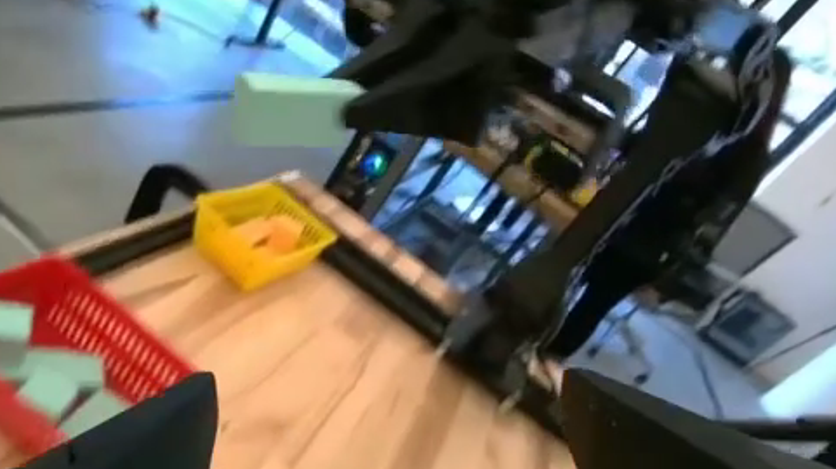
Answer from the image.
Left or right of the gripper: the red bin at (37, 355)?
left
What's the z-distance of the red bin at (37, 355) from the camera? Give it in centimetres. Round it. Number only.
40
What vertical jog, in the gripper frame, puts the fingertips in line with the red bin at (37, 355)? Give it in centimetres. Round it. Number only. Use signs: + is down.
12
